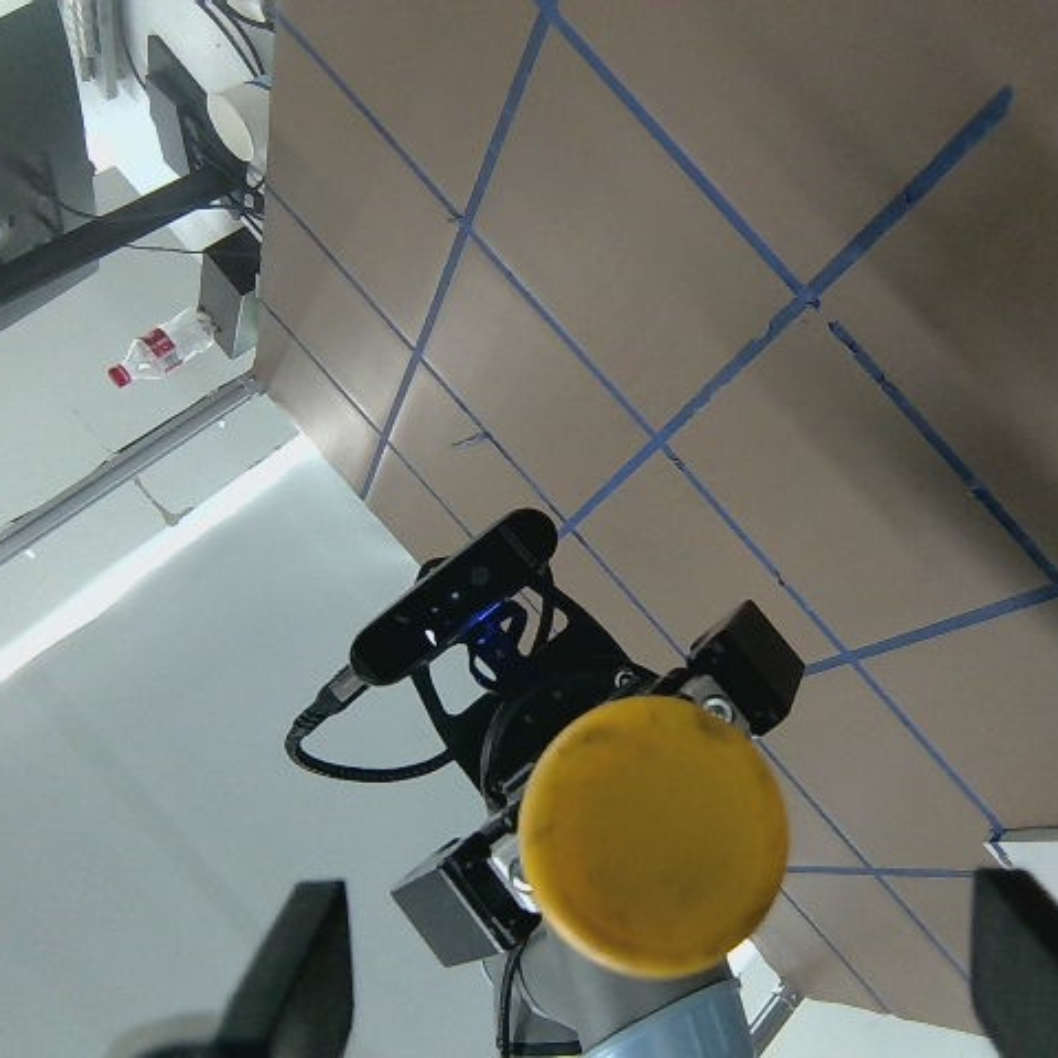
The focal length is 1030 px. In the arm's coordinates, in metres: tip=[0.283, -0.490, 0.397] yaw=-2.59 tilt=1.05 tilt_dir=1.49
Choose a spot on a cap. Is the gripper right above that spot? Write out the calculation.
Cap: pixel (651, 827)
Where the gripper would land: right of the picture
Gap right in the picture ≈ -0.014 m
Gap up in the picture ≈ -0.022 m
Picture right, in the arm's axes = (cos(yaw), sin(yaw)) = (cos(-2.59), sin(-2.59)) = (-0.852, -0.524)
Picture up, in the arm's axes = (-sin(yaw), cos(yaw)) = (0.524, -0.852)
Move = gap right × picture right + gap up × picture up = -0.014 × (-0.852, -0.524) + (-0.022) × (0.524, -0.852) = (0.000, 0.026) m
New position = tip + move = (0.283, -0.490) + (0.000, 0.026) = (0.283, -0.464) m
Length of the move = √(0.000² + 0.026²) = 0.026 m
Lined up (within 0.02 m)? 0.026 ≥ 0.02, so no
